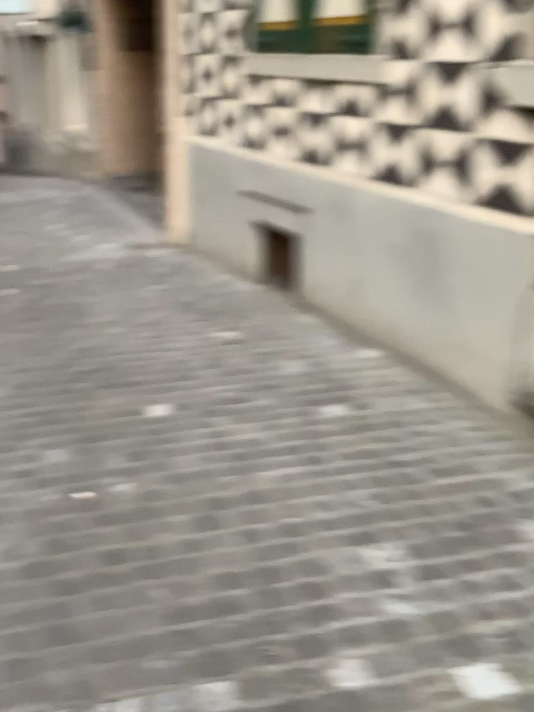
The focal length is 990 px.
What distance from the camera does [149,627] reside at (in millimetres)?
2447

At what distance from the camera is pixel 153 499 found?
311cm

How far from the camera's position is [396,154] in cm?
430

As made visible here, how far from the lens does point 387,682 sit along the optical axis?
2.26 metres

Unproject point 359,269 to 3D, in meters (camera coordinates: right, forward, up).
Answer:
(0.45, 4.78, 0.42)

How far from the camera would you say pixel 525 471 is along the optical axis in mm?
3292

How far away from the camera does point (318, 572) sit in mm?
2689

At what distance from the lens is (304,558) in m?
2.76

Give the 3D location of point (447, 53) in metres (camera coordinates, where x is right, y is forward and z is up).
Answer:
(0.70, 3.82, 1.17)

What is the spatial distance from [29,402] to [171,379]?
2.00 ft

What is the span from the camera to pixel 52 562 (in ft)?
8.95

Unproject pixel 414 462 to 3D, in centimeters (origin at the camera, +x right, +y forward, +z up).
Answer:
(49, 337, -35)

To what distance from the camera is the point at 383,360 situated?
4.46m
